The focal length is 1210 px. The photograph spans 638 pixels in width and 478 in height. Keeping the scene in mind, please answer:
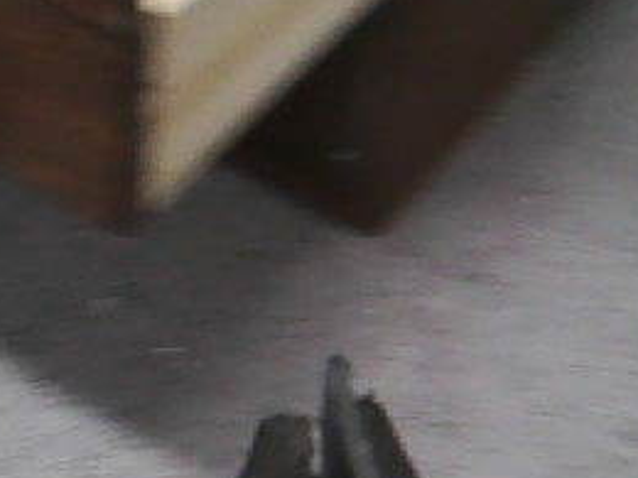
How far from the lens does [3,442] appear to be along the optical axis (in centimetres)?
36.8

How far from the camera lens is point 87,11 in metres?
0.231

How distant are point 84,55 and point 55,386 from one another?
0.170 meters

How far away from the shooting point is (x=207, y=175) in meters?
0.454

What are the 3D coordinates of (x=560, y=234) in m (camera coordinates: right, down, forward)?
(0.091, -0.002, 0.456)

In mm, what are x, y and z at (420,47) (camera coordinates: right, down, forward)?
(32, -61, 381)

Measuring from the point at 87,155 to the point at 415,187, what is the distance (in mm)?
217

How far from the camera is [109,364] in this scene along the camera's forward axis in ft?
1.283

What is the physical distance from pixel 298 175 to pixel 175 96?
17.5 centimetres

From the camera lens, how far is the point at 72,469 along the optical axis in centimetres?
36.5

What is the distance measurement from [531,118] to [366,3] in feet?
0.482

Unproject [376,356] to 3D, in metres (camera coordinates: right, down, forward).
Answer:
(0.019, 0.039, 0.404)

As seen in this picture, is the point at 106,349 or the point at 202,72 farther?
the point at 106,349

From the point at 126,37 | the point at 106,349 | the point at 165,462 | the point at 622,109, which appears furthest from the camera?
the point at 622,109

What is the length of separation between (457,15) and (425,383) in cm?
12.1

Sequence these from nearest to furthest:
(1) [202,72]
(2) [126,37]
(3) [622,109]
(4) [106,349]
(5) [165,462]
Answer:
(2) [126,37] < (1) [202,72] < (5) [165,462] < (4) [106,349] < (3) [622,109]

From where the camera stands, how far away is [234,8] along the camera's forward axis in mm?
272

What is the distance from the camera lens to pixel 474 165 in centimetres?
47.7

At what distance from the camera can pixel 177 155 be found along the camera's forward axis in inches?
11.19

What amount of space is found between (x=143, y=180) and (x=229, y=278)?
0.152 m

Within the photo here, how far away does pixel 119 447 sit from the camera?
372 millimetres

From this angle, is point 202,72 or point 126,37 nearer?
point 126,37
